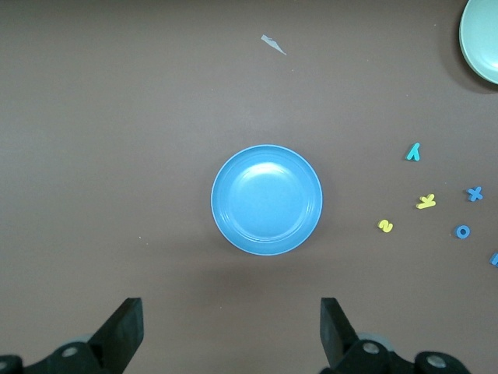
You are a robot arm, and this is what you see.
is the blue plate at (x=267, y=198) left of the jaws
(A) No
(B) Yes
(A) No
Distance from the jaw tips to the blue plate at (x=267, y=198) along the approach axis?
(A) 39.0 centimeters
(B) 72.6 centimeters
(A) 39.0 centimeters
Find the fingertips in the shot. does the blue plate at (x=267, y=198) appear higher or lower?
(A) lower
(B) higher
(B) higher
